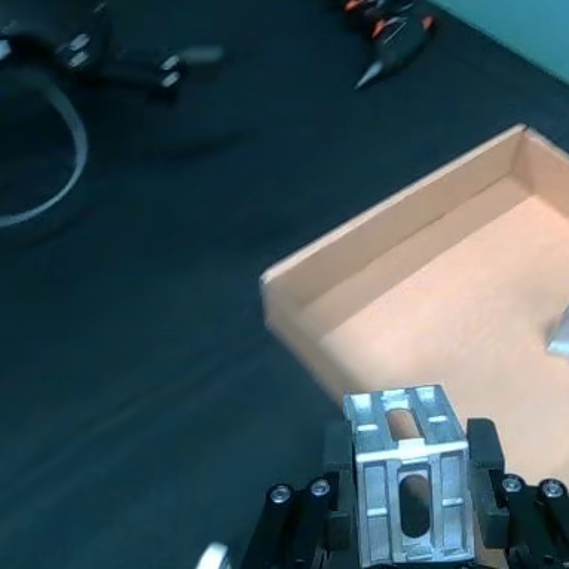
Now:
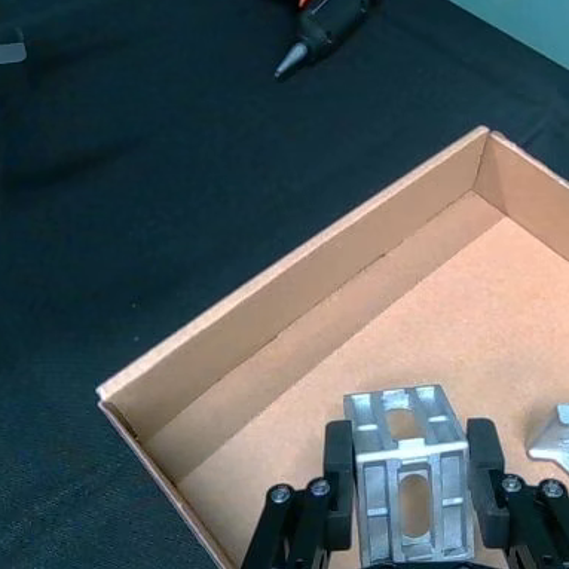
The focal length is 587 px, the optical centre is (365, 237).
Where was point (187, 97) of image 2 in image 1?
[290, 99]
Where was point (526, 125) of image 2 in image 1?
[551, 132]
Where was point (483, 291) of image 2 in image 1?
[515, 245]
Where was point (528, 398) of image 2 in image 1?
[547, 316]
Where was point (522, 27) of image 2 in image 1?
[546, 63]
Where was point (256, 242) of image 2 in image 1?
[347, 203]
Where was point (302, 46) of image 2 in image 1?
[378, 65]
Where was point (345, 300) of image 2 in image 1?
[414, 245]
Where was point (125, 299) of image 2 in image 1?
[256, 235]
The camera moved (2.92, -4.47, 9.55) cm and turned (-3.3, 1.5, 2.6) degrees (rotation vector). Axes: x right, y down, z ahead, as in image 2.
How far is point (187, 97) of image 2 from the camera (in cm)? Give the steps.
In image 1: (290, 99)
Lens distortion: small
With the camera's turn undone = (290, 99) rotated by (3.3, -1.5, -2.6) degrees = (266, 66)
Shift in x = 266 - 187 = 79 px
Pixels from centre = 266 - 365 = -99 px
Depth = (focal length * move right - pixels from centre * move ahead) / shift = (587 * 2.92 - (-99) * 9.55) / 79 = (1714.04 - (-945.45)) / 79 = 2659.49 / 79 = 33.7 cm
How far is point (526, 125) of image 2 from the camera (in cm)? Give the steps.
In image 1: (551, 132)
Lens distortion: small
With the camera's turn undone = (551, 132) rotated by (3.3, -1.5, -2.6) degrees = (531, 90)
Shift in y = 90 - 125 = -35 px
Pixels from centre = 90 - 237 = -147 px
Depth = (focal length * move down - pixels from centre * move ahead) / shift = (587 * (-4.47) - (-147) * 9.55) / (-35) = (-2623.89 - (-1403.85)) / (-35) = -1220.04 / (-35) = 34.9 cm
